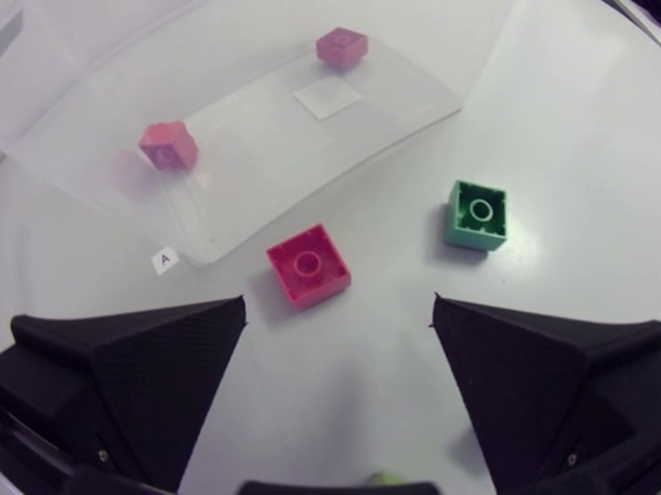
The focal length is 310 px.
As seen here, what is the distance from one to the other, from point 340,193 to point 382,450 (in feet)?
0.493

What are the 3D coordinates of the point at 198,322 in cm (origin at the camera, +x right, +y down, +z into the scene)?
(-3.5, 2.1, 7.7)

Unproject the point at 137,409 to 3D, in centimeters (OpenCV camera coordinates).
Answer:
(-4.0, 3.4, 4.9)

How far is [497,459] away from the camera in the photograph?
2.36 inches

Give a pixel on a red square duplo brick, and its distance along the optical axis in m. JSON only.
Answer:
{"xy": [310, 266], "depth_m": 0.160}

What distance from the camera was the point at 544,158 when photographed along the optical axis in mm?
188

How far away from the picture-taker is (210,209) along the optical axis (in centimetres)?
19.2

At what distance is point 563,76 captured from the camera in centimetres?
22.4

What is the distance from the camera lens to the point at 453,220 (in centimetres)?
15.4

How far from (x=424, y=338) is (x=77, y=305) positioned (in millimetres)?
239

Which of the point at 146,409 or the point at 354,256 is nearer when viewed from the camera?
the point at 146,409

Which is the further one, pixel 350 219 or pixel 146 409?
pixel 350 219

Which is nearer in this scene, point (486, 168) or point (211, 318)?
point (211, 318)

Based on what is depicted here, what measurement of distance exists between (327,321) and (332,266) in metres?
0.030

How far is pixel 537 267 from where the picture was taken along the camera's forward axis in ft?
0.530

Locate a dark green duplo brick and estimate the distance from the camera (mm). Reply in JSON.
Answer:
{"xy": [475, 217], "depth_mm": 154}

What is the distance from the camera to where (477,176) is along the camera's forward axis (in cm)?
18.7

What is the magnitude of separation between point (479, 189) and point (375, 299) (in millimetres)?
85

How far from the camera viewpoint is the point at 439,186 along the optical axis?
186 millimetres

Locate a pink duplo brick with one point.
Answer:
(168, 145)

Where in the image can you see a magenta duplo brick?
(340,47)
